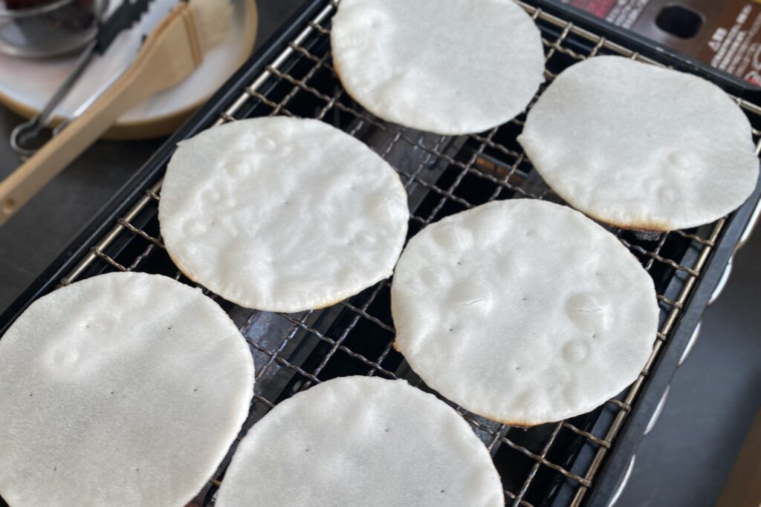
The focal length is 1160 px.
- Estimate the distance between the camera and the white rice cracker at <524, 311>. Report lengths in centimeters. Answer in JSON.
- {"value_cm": 40.4}
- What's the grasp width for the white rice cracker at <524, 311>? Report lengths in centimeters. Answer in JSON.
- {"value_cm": 9.3}
